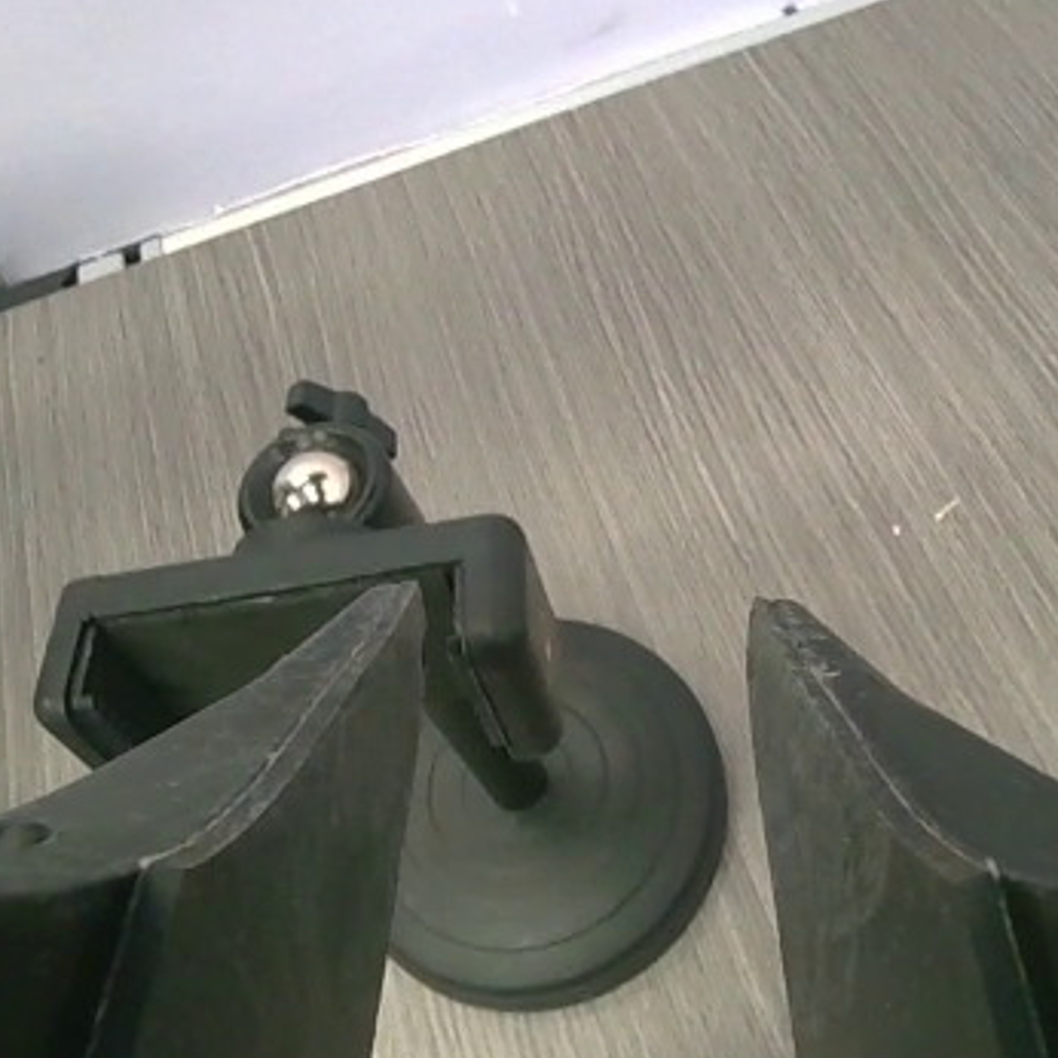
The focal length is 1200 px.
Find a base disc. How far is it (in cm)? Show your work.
Pixel: (545, 903)
Edges: (535, 1009), (600, 629)
Size in the image = √((600 − 535)² + (1009 − 629)²) = 386 px
Actual size ≈ 10.9 cm
Depth = focal length × actual size / size in the image = 1200 × 10.9 / 386 = 33.9 cm
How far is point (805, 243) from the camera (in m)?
0.449
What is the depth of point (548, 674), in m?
0.177
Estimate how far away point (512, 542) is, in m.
0.172
